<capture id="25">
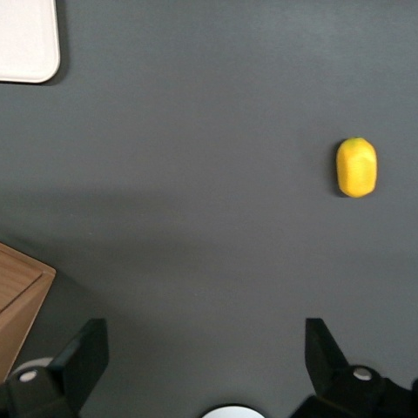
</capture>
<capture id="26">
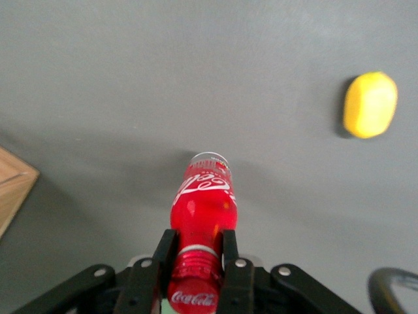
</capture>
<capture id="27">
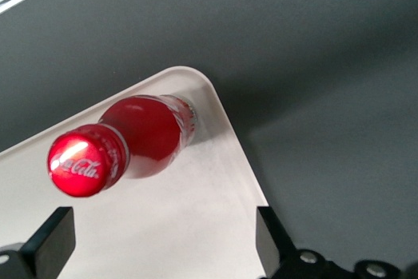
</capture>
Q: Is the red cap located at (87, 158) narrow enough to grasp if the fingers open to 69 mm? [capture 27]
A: Yes.
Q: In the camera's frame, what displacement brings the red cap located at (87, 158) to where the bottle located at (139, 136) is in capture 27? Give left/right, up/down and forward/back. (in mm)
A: 15 mm right; 5 mm up; 41 mm forward.
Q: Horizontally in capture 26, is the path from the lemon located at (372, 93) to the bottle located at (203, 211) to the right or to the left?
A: Left.
